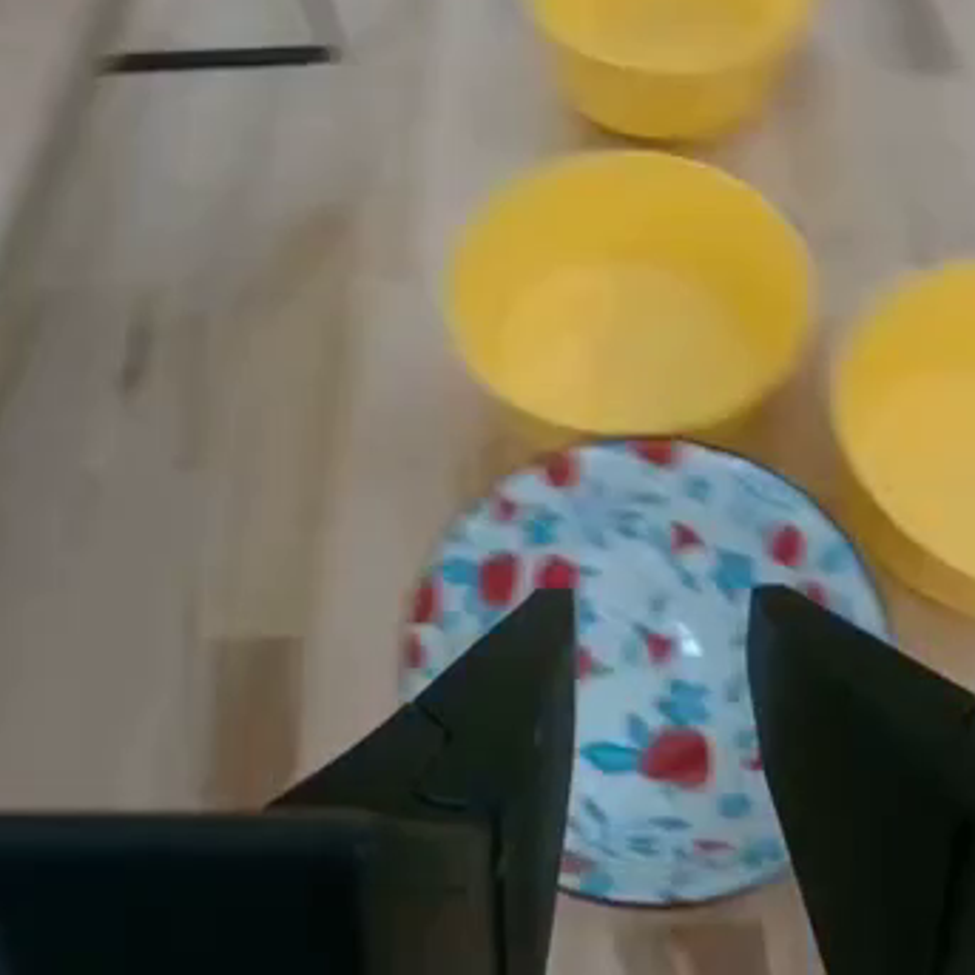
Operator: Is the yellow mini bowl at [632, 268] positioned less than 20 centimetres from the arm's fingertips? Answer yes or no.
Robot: no
